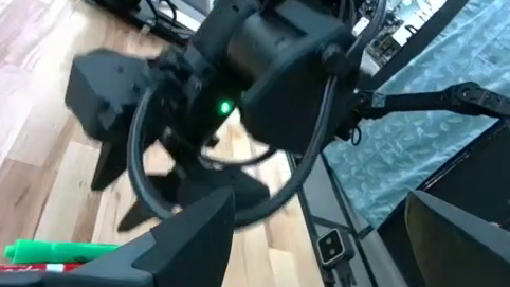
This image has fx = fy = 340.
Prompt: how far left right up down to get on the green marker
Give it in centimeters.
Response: 22.4 cm to the left; 11.5 cm down.

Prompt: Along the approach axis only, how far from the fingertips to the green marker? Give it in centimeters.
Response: 13.0 cm.

